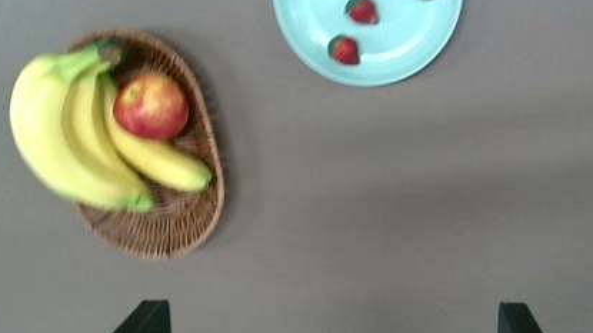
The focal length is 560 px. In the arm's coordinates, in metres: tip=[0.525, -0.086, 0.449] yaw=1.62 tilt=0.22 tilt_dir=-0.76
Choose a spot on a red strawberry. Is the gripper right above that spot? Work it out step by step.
Red strawberry: pixel (359, 9)
Spot straight below the gripper: (427, 65)
Offset right in the image ≈ -0.071 m
Offset up in the image ≈ 0.060 m
Image right, in the arm's axes = (cos(yaw), sin(yaw)) = (cos(1.62), sin(1.62)) = (-0.049, 0.999)
Image up, in the arm's axes = (-sin(yaw), cos(yaw)) = (-0.999, -0.049)
Move = offset right · image right + offset up · image up = -0.071 · (-0.049, 0.999) + 0.060 · (-0.999, -0.049) = (-0.056, -0.074) m
Goal = tip + move = (0.525, -0.086) + (-0.056, -0.074) = (0.469, -0.160) m
Distance to move = √((-0.056)² + (-0.074)²) = 0.093 m
Lined up (within 0.02 m)? 0.093 ≥ 0.02, so no
